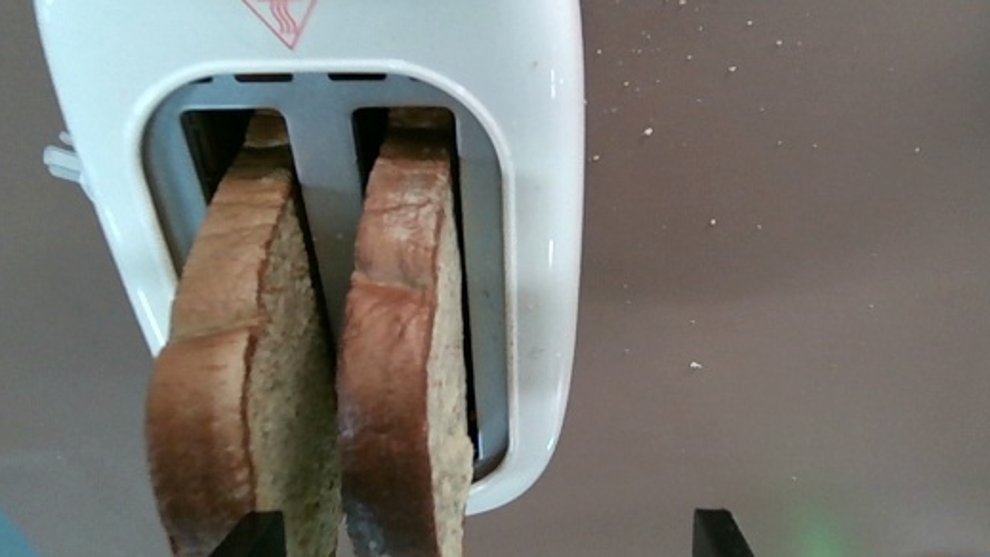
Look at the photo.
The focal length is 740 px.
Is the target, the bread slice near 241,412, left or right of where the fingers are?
I'd say left.
